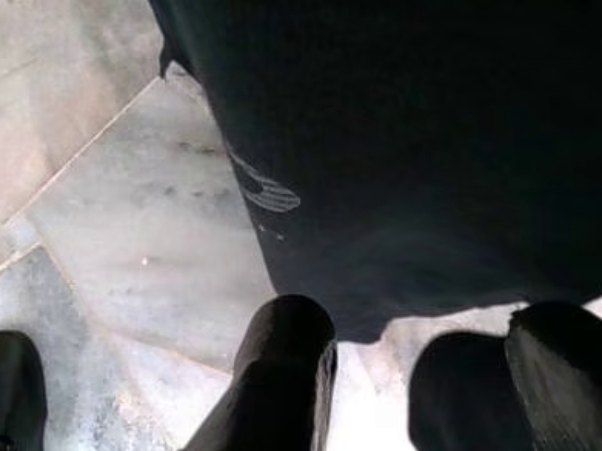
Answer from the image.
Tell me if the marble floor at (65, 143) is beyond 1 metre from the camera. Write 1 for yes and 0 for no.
0

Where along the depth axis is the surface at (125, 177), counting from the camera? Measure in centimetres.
About 62.4 centimetres from the camera.

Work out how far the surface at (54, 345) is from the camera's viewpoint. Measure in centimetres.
Around 60.8 centimetres.

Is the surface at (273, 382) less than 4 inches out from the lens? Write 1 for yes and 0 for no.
1

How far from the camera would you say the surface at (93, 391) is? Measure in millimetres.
Around 599 millimetres.

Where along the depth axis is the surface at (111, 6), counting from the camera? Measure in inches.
I'd estimate 25.6 inches.

